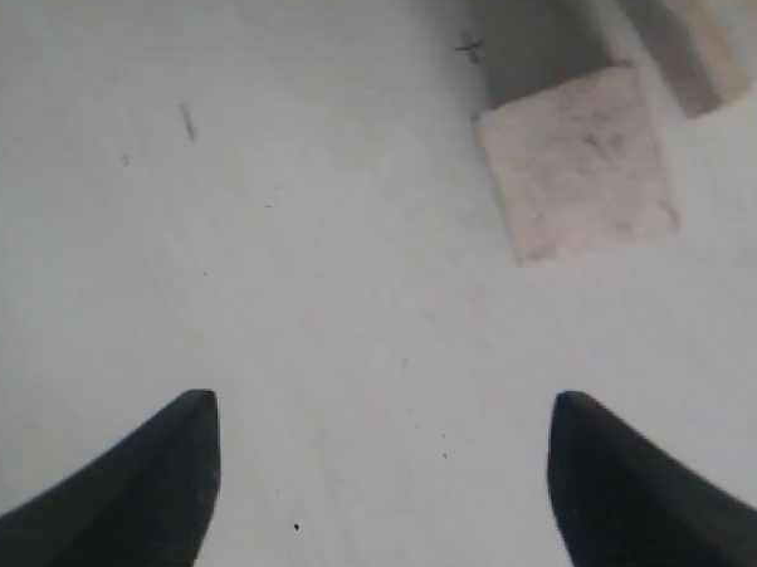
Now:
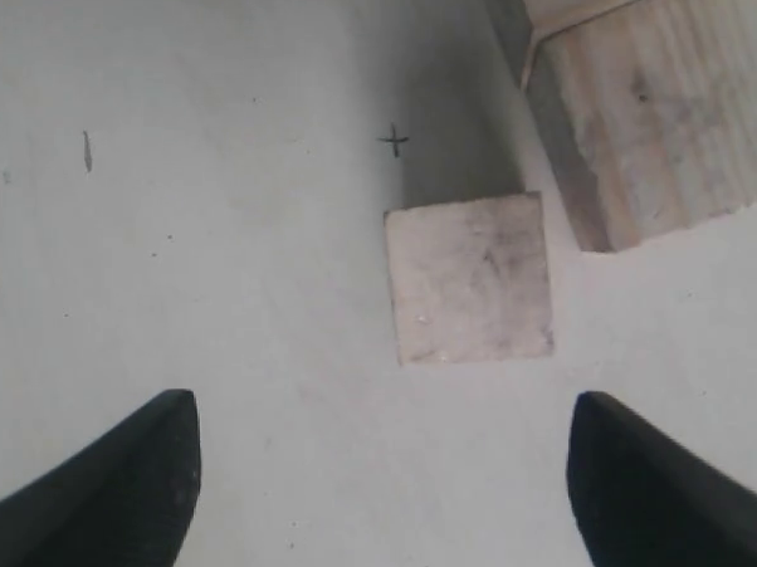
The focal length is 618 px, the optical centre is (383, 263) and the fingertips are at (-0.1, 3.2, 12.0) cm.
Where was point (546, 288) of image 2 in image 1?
[658, 160]
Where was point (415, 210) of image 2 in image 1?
[505, 108]
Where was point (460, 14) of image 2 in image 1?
out of view
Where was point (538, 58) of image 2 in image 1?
out of view
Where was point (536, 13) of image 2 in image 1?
out of view
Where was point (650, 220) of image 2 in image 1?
out of view
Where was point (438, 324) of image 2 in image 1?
[551, 218]
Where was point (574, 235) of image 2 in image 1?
[675, 98]
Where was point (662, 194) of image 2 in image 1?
out of view
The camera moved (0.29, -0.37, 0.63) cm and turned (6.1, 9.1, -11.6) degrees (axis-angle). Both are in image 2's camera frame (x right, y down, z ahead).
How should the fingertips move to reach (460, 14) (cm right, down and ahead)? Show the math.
Same point in image 1: out of view, so can't triangulate
Depth by eye ≈ 19.0 cm
Right of the camera = (x − centre x) × depth / focal length = (460 − 383) × 19.0 / 618 = 2.4 cm
Down from the camera = (y − centre y) × depth / focal length = (14 − 263) × 19.0 / 618 = -7.7 cm
From the fingertips = (right, down, depth) − fingertips = (2.4, -7.7, 19.0) − (-0.1, 3.2, 12.0) = (2.5, -10.9, 7.0) cm
If I closed now, would that point be between the fingertips? no
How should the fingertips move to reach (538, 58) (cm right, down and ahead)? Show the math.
Same point in image 1: out of view, so can't triangulate
Depth by eye ≈ 14.5 cm
Right of the camera = (x − centre x) × depth / focal length = (538 − 383) × 14.5 / 618 = 3.6 cm
Down from the camera = (y − centre y) × depth / focal length = (58 − 263) × 14.5 / 618 = -4.8 cm
From the fingertips = (right, down, depth) − fingertips = (3.6, -4.8, 14.5) − (-0.1, 3.2, 12.0) = (3.7, -8.0, 2.5) cm
If I closed now, would that point be between the fingertips? no
